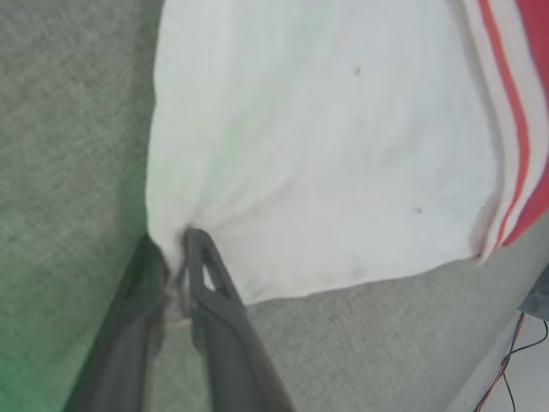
### How far is the spot at pixel (64, 56) from me, looking through this camera? In centimetres, please. Leave out the unit.
6.0

### Distance to the spot at pixel (437, 339) exceeds distance to the spot at pixel (61, 143) by how much? In centimetres, please. Leave out the unit.
13.4

### What's the distance between the spot at pixel (438, 211) and the spot at pixel (64, 56)? In centimetres, please. Leave out the unit.
14.8

### What depth does the camera see the spot at pixel (71, 97) at? In centimetres, please. Leave out the unit.
6.3

### Is the spot at pixel (42, 233) more in the foreground than the spot at pixel (438, 211)? Yes or no?
yes

### Estimate, in the real 3D scene, the distance from the spot at pixel (42, 233) to the spot at pixel (61, 143). In centimetres, please. Leave out the unit.
1.8

### depth from camera for the spot at pixel (428, 232)
In centimetres, please. Leave out the unit.
16.3

